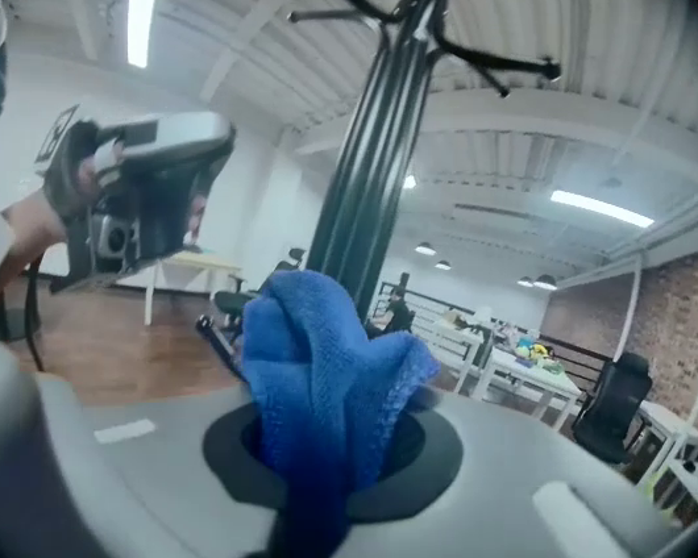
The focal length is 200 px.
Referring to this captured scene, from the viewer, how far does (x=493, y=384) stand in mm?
2665

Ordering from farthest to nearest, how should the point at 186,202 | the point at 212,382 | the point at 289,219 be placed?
the point at 289,219 → the point at 212,382 → the point at 186,202

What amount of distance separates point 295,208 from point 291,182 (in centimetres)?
55.3

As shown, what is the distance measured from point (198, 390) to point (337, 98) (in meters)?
3.34

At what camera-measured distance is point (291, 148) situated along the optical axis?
2941mm

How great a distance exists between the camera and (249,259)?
322.0cm

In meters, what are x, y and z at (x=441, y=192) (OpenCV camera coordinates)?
(1.816, -1.663, 3.499)

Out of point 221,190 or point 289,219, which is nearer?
point 221,190

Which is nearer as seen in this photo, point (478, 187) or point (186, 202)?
point (186, 202)

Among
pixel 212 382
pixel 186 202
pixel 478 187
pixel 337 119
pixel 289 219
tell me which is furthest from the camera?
pixel 289 219

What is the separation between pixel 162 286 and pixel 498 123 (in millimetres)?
4444

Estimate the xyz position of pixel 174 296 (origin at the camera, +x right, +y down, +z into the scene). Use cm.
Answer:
(-261.4, 28.8, 239.0)

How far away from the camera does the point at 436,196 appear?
3746 millimetres

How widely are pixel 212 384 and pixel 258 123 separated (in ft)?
11.53

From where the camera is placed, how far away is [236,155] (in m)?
2.46

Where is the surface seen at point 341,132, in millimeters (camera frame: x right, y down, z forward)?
(-80, -1927, 2246)

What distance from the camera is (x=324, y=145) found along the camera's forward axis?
101.10 inches

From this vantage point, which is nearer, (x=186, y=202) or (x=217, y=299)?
(x=186, y=202)

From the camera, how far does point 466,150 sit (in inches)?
85.01

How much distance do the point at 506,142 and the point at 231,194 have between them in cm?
380.4

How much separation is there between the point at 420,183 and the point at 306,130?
2.33 metres

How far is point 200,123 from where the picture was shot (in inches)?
3.49

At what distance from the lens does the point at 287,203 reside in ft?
10.90
